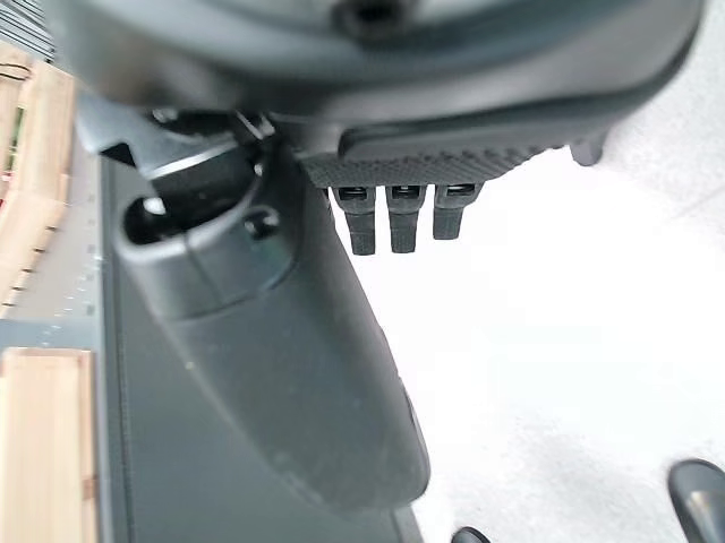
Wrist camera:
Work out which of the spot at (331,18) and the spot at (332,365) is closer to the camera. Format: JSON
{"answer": "spot at (331,18)"}
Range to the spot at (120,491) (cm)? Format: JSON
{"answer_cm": 29.5}
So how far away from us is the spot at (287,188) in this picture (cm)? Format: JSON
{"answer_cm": 5.4}
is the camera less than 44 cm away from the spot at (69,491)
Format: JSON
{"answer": true}
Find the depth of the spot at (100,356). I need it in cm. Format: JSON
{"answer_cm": 34.7}
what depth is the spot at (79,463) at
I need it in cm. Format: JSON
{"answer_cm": 30.1}
